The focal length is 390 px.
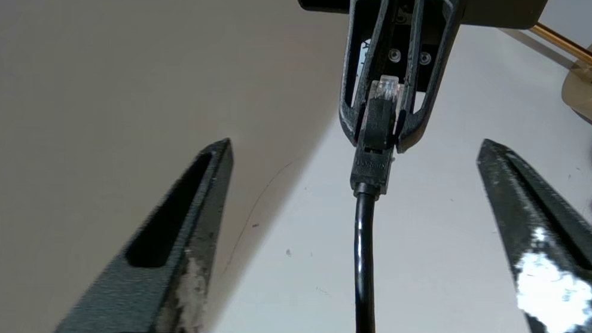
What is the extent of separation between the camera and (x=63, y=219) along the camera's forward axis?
0.44 meters

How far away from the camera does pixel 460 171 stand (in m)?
0.48

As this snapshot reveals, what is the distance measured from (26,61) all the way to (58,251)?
22.7cm

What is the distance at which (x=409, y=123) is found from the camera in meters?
0.14

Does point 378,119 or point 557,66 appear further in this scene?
point 557,66

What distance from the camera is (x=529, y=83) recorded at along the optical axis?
522mm

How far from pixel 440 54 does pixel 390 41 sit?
22 mm

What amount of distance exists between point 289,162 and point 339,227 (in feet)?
0.32

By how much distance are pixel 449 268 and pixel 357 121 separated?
371 mm

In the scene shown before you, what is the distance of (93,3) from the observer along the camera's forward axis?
49.8 centimetres

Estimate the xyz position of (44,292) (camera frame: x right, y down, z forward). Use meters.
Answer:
(-0.260, 0.131, 0.417)

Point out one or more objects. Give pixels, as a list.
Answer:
- ethernet cable (365, 259)

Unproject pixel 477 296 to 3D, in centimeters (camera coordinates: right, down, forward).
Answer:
(21.6, 15.4, 44.1)

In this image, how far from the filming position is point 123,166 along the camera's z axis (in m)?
0.46

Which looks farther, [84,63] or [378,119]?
[84,63]

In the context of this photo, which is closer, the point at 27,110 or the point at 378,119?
the point at 378,119

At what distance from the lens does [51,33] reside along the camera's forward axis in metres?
0.48

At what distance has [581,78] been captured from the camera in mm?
480
